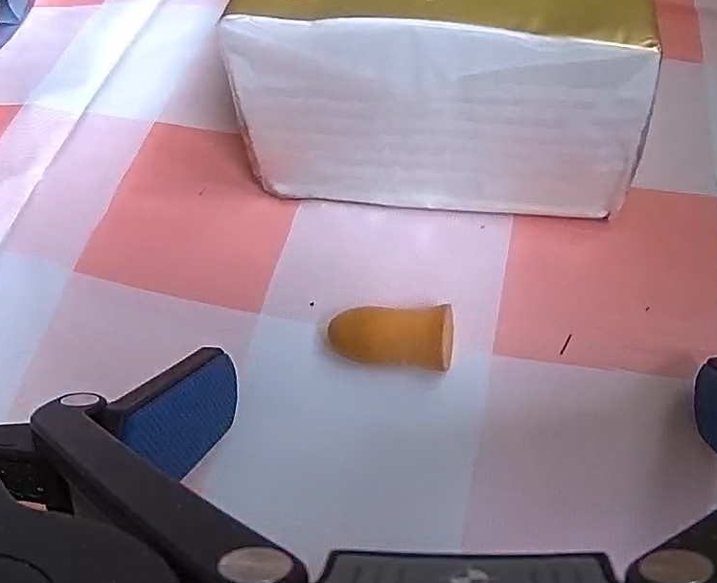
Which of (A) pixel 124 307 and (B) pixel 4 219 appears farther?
(B) pixel 4 219

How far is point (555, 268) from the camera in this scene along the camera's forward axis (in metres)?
0.171

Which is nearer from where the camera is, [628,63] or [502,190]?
[628,63]

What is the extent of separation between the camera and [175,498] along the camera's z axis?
0.232 feet

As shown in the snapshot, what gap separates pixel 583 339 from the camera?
0.526ft

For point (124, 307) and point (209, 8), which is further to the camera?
point (209, 8)

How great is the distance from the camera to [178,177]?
7.84 inches

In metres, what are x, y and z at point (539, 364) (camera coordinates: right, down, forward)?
(0.040, 0.017, 0.158)

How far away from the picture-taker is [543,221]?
0.179 meters

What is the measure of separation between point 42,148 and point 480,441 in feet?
0.532

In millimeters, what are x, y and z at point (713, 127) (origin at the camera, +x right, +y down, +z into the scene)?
(105, -48, 190)

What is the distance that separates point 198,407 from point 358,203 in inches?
3.27

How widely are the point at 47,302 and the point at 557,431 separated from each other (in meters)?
0.133

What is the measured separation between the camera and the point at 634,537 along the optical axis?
5.26 inches

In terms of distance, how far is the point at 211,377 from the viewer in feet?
0.427

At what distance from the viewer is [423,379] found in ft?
0.523

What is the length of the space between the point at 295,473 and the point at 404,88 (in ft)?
0.282

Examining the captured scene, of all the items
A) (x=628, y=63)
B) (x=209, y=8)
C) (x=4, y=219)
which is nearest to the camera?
(x=628, y=63)

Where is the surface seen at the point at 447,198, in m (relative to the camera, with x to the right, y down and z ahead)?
(0.022, -0.023, 0.177)

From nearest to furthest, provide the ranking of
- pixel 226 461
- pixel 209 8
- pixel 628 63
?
pixel 628 63
pixel 226 461
pixel 209 8

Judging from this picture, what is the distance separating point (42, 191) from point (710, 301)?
0.191 metres

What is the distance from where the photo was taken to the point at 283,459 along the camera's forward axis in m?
0.152

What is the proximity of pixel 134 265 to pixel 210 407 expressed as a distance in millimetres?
69
